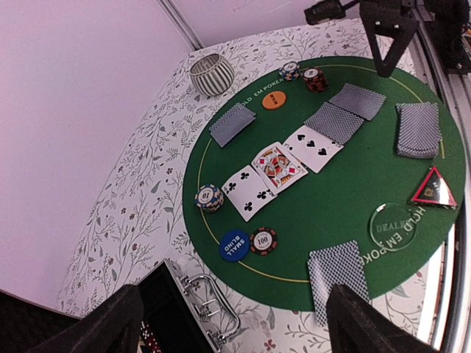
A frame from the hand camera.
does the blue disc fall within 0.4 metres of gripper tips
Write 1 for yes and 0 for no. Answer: 1
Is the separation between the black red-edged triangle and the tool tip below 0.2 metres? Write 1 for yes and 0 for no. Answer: 0
